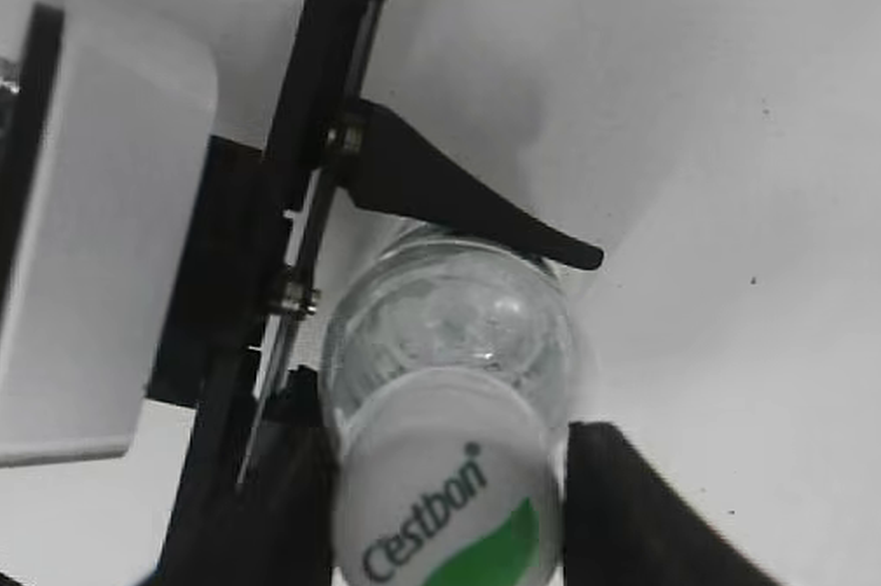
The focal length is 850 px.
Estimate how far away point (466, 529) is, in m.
0.108
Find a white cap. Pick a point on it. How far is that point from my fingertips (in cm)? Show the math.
Where the fingertips would meet: pixel (451, 491), depth ≈ 12.1 cm
White cap: pixel (445, 525), depth ≈ 10.9 cm
Forward = object depth − fingertip depth = 10.9 − 12.1 = -1.2 cm
Right of the fingertips ≈ -0.1 cm
Down from the fingertips ≈ 0.2 cm
Distance = √(forward² + right² + down²) = √((-1.2)² + (-0.1)² + 0.2²) = 1.2 cm
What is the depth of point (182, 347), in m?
0.185
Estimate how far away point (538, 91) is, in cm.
27.5
